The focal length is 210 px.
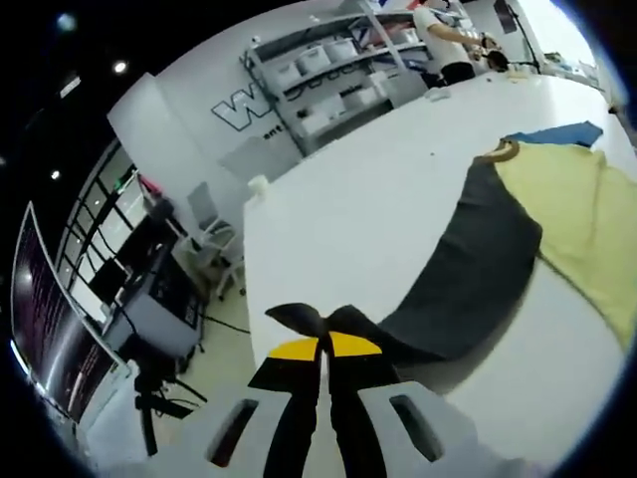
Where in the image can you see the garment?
(577, 214)

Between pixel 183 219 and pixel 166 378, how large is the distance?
174.4 cm

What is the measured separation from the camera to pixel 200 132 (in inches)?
75.34

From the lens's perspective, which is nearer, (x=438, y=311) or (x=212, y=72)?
(x=438, y=311)

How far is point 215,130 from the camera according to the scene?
198.0cm

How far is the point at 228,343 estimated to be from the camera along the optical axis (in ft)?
4.653

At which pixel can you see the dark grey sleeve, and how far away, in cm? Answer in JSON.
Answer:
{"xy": [468, 269], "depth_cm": 19.0}

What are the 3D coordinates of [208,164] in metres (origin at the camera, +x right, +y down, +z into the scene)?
(-1.238, -0.800, 1.969)

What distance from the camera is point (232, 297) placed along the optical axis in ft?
6.067

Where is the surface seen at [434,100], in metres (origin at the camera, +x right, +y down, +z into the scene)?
(0.548, -0.676, 0.766)

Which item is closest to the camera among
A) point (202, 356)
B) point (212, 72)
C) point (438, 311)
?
point (438, 311)

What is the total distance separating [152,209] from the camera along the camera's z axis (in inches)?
66.26

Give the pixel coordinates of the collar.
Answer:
[501,151]

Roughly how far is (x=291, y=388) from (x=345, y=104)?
107.25 inches

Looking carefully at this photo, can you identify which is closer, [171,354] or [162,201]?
[171,354]

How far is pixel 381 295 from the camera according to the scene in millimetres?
232

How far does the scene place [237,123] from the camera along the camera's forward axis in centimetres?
204.4

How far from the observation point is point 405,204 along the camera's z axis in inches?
12.92

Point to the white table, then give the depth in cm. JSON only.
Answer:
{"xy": [358, 209], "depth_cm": 39.0}

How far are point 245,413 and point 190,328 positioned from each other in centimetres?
199.1

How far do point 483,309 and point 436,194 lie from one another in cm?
21.0

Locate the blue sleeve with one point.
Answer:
[557,133]
